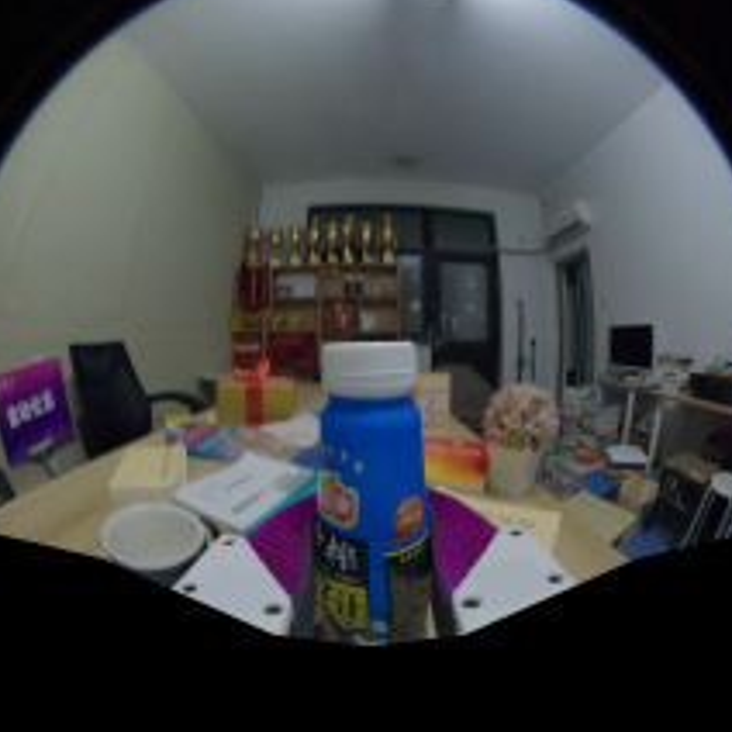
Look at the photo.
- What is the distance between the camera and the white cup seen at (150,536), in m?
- 0.142 meters.
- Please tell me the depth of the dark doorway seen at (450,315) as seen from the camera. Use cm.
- 346.1 centimeters.
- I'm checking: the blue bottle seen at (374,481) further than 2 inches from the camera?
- Yes.
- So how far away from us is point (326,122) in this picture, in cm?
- 208.6 centimeters.
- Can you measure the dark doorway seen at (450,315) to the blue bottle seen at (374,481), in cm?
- 357.1 centimeters.
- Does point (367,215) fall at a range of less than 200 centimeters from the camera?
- No.
